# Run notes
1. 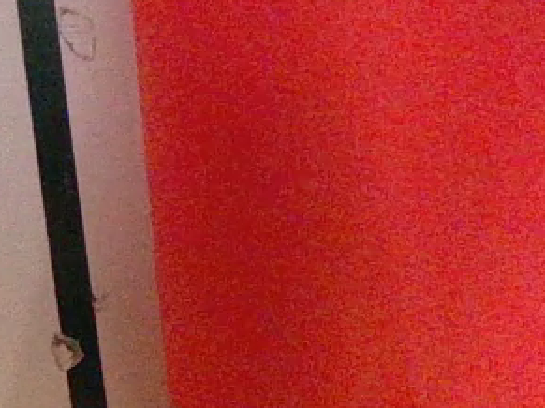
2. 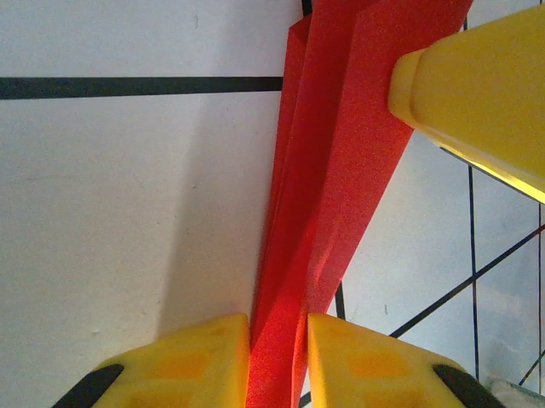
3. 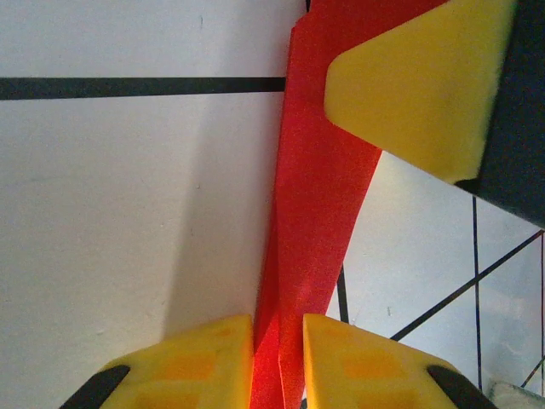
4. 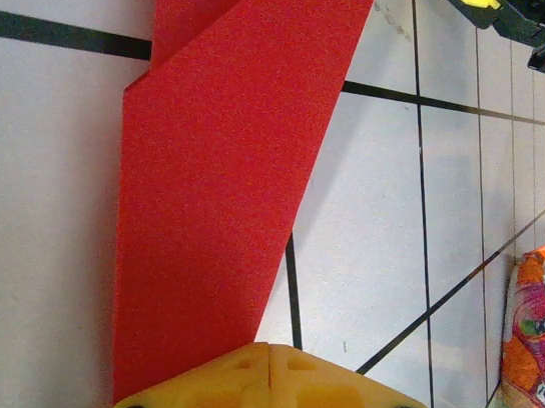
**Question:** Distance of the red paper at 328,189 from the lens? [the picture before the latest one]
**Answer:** 0.10 m

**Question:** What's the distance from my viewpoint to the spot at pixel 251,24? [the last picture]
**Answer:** 0.08 m

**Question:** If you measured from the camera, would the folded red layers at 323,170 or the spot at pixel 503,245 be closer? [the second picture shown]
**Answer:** the folded red layers at 323,170

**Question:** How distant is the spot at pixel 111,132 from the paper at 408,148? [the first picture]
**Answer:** 0.04 m

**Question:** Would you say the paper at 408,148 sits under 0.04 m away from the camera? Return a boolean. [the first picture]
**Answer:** false

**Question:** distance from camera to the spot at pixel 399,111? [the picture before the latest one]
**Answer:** 0.07 m

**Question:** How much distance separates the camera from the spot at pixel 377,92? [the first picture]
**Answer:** 0.09 m

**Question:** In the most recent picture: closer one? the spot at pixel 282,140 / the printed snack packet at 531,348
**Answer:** the spot at pixel 282,140

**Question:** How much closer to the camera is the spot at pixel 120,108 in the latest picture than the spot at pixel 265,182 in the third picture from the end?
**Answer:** 0.02 m

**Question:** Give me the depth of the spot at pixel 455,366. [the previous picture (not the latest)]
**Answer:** 0.17 m

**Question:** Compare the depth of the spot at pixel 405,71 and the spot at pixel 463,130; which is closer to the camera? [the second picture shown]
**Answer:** the spot at pixel 463,130

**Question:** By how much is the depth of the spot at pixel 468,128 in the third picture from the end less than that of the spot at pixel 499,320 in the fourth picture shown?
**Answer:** 0.24 m

